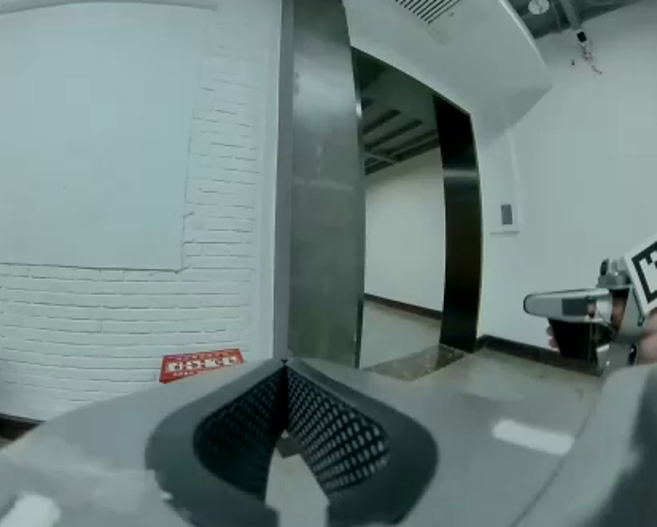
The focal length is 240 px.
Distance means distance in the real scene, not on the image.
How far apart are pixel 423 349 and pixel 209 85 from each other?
296.5 cm

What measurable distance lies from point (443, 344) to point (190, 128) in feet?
10.169

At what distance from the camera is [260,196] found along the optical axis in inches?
45.10

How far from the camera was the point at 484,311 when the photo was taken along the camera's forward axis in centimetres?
246.2

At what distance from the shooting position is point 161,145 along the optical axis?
2.818 feet

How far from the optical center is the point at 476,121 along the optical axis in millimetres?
2296

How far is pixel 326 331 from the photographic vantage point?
115.4cm

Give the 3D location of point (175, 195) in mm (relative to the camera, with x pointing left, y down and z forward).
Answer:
(694, -309, 925)

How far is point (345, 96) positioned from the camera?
112.7cm

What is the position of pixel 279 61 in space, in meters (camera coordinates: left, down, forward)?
(0.237, -1.193, 1.111)

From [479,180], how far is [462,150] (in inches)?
15.40

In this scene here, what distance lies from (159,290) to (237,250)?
0.421 m

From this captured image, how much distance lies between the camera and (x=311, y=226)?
3.493ft

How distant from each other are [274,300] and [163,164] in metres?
0.861

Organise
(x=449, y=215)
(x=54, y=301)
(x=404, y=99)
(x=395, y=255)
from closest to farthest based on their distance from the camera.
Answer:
(x=54, y=301)
(x=404, y=99)
(x=449, y=215)
(x=395, y=255)

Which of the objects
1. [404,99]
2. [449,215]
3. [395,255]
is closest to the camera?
[404,99]

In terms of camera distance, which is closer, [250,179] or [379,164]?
[250,179]

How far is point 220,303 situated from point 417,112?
2659mm

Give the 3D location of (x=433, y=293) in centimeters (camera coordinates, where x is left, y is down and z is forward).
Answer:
(-126.2, 37.2, 290.6)

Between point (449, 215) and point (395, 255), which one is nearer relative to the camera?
point (449, 215)

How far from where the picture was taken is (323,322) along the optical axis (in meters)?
1.139

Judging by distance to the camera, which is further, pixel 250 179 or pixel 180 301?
pixel 250 179

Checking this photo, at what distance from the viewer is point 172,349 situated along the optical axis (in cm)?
97.9
